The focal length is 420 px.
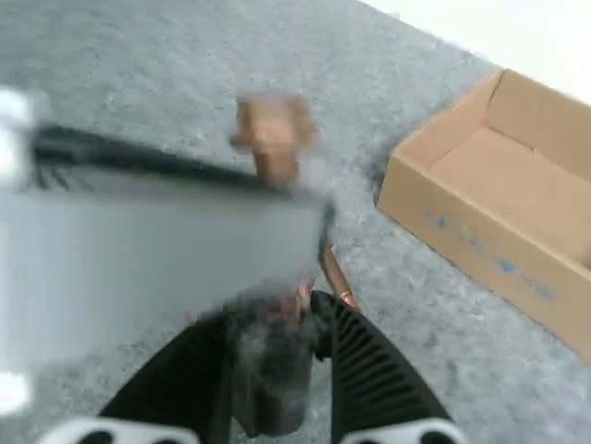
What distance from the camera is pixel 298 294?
0.342 ft

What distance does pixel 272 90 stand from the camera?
0.382 m

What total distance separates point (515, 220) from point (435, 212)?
7.9cm

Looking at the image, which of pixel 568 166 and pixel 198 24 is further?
pixel 198 24

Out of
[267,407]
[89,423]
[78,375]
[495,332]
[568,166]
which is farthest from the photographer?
[568,166]

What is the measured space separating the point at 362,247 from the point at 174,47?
0.294m

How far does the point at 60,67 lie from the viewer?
39.0cm

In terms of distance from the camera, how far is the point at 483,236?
0.768ft

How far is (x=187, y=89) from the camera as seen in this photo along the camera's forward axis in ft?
1.237

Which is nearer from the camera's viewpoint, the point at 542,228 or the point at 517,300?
the point at 517,300

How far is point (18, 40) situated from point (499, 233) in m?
0.467

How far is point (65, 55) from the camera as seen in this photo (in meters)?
0.404

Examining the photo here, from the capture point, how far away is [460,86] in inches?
15.84

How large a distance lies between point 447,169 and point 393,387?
0.267 meters

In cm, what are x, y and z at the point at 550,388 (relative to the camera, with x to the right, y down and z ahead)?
(13.4, 8.8, 21.8)

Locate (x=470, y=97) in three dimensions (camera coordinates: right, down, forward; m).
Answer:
(0.128, -0.091, 0.307)

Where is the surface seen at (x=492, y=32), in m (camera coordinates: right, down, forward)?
(0.198, -0.191, 0.419)

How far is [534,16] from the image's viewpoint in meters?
0.385

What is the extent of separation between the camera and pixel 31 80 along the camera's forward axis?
1.226 feet

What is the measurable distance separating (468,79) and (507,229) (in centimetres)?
24.6

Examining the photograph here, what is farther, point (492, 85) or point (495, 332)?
point (492, 85)

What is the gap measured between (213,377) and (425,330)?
0.173 meters

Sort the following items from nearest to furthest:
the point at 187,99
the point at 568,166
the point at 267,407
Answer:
the point at 267,407, the point at 568,166, the point at 187,99
